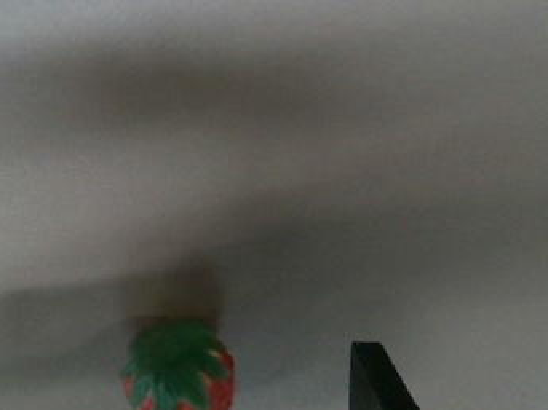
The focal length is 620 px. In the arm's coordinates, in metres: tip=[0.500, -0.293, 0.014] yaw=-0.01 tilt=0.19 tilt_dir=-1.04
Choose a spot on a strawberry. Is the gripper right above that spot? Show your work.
Strawberry: pixel (179, 370)
Spot straight below the gripper: (169, 355)
Gap right in the image ≈ 0.003 m
Gap up in the image ≈ -0.003 m
Image right, in the arm's axes = (cos(yaw), sin(yaw)) = (cos(-0.01), sin(-0.01)) = (1.000, -0.010)
Image up, in the arm's axes = (-sin(yaw), cos(yaw)) = (0.010, 1.000)
Move = gap right × image right + gap up × image up = 0.003 × (1.000, -0.010) + (-0.003) × (0.010, 1.000) = (0.003, -0.003) m
New position = tip + move = (0.500, -0.293) + (0.003, -0.003) = (0.503, -0.296) m
Length of the move = √(0.003² + (-0.003)²) = 0.004 m
Lined up (within 0.02 m)? 0.004 < 0.02, so yes
